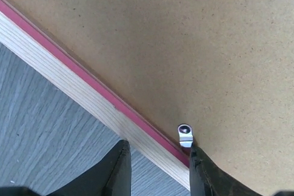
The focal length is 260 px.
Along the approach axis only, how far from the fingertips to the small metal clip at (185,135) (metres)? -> 0.005 m.
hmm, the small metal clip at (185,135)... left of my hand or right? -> Right.
